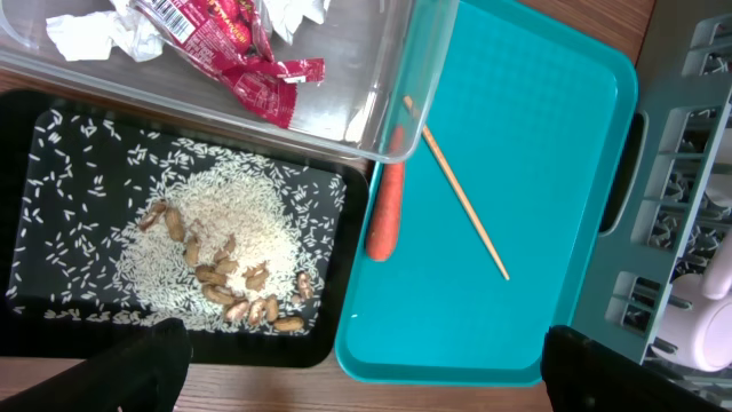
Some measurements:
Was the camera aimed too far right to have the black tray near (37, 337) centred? yes
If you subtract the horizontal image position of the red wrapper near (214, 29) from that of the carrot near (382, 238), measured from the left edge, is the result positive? yes
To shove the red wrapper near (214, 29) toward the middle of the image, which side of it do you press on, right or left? left
